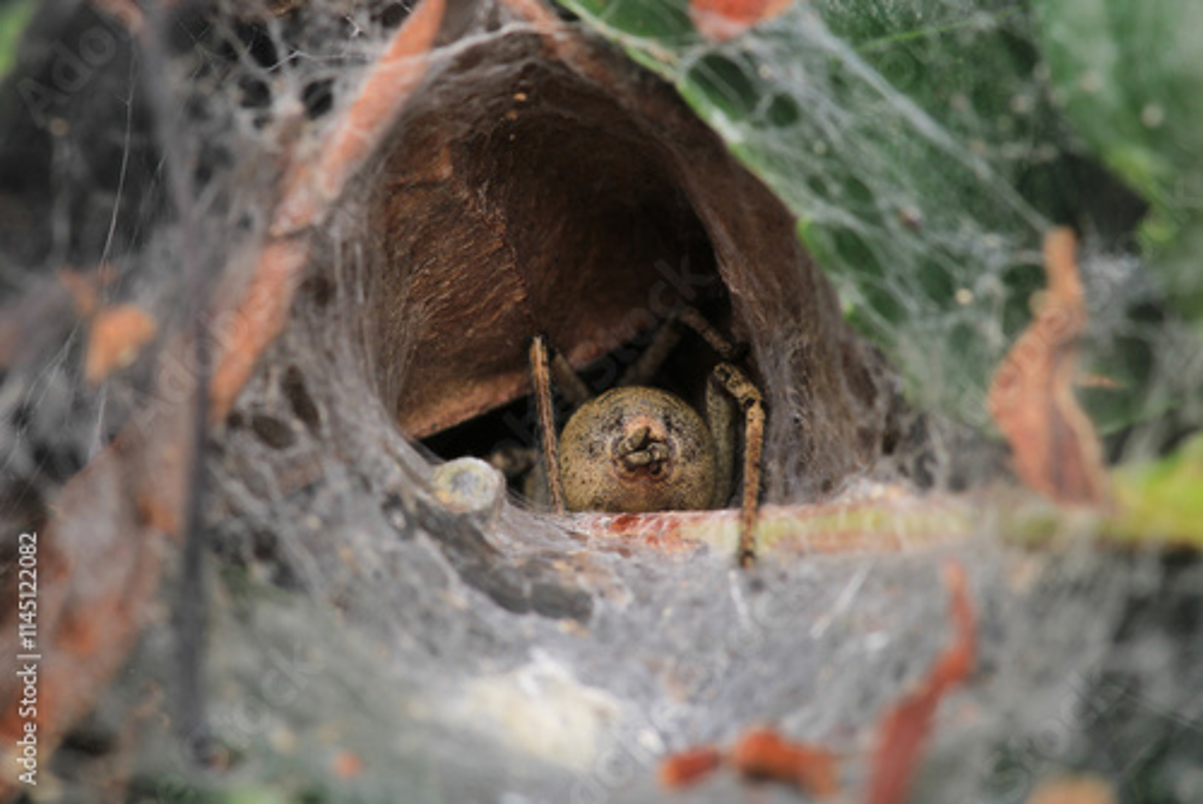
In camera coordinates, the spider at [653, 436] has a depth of 7.5 cm.
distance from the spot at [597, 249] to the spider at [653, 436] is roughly 1.0 cm
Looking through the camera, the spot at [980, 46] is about 6.1 cm away.
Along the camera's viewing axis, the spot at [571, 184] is 7.5 cm out.
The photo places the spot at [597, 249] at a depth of 7.8 cm.
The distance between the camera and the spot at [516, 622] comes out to 6.1 cm.
